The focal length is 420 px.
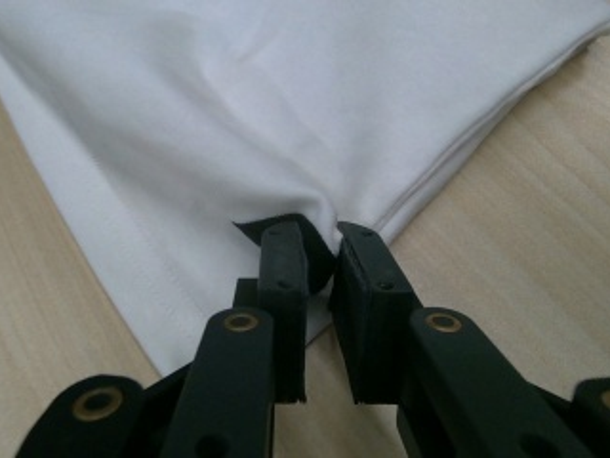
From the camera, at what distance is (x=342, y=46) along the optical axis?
0.146m

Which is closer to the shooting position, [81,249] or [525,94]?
[81,249]

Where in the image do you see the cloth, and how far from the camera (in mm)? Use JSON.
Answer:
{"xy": [275, 98], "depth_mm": 133}

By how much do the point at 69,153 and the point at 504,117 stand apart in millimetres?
137

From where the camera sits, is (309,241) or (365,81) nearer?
(309,241)

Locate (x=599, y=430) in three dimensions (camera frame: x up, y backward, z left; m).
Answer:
(-0.026, -0.056, -0.038)

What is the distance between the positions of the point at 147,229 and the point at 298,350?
0.054 metres

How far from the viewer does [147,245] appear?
10.1 cm

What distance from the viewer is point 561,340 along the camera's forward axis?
0.111 m

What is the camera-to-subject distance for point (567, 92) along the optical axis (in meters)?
0.141

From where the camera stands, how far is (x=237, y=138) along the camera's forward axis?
0.114 metres

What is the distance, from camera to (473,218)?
0.124 m

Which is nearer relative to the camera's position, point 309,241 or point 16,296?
point 309,241

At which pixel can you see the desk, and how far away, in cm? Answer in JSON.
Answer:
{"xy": [544, 237], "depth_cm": 12.1}

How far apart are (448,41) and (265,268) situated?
105 mm

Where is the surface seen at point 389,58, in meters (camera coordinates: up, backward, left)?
(0.057, -0.141, -0.028)

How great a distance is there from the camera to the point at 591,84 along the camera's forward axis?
0.142m

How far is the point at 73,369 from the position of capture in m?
0.110

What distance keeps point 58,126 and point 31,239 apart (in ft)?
0.123
